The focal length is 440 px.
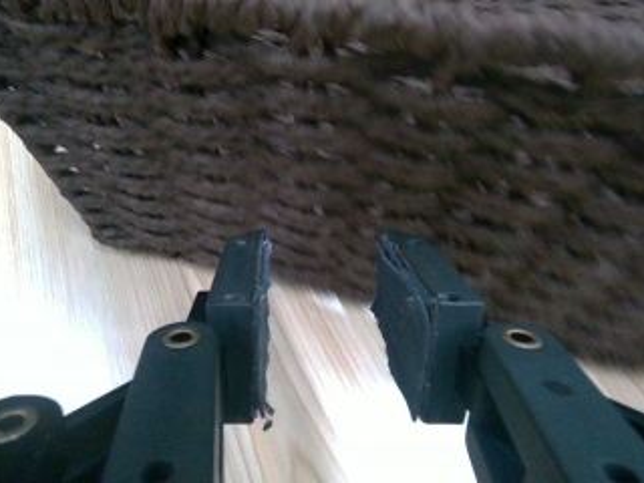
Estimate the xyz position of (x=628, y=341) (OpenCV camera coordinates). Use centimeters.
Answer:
(10.2, 3.3, 15.4)

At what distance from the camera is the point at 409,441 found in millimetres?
154

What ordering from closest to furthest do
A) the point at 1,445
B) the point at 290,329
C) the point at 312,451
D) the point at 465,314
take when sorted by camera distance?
1. the point at 1,445
2. the point at 465,314
3. the point at 312,451
4. the point at 290,329

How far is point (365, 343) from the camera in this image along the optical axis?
0.557 feet

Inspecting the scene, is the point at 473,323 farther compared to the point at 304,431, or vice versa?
the point at 304,431

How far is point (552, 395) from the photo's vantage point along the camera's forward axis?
0.207 feet

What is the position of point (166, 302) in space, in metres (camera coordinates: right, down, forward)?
(-0.064, 0.025, 0.174)

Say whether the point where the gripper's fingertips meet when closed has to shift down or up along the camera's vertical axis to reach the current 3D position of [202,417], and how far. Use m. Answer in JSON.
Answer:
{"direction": "down", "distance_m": 0.017}

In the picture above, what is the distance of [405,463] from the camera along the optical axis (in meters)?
0.150

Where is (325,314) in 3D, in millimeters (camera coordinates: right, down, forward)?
(1, 29, 174)

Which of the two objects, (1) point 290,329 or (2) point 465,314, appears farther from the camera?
(1) point 290,329

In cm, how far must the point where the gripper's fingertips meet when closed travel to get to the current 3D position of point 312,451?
7.6

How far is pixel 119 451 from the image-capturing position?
5.0 cm

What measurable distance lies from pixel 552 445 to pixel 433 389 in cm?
2.8

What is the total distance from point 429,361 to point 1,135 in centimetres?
24.4

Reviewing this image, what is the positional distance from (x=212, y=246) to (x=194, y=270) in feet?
0.069

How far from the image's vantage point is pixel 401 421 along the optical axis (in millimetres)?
157

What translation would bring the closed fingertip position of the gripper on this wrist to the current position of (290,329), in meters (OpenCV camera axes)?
(-0.012, 0.028, 0.058)

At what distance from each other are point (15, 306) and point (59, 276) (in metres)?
0.021

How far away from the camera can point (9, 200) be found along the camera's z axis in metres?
0.196

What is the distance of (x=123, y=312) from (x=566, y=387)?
0.157 metres

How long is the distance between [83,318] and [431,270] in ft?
0.480

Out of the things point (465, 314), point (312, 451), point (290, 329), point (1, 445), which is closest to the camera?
point (1, 445)

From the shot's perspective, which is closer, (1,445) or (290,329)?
(1,445)

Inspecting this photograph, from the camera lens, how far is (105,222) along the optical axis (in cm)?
16.7

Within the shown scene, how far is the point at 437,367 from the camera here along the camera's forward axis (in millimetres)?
81

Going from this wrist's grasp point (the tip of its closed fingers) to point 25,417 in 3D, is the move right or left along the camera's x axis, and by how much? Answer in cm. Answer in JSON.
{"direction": "left", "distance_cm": 4.0}
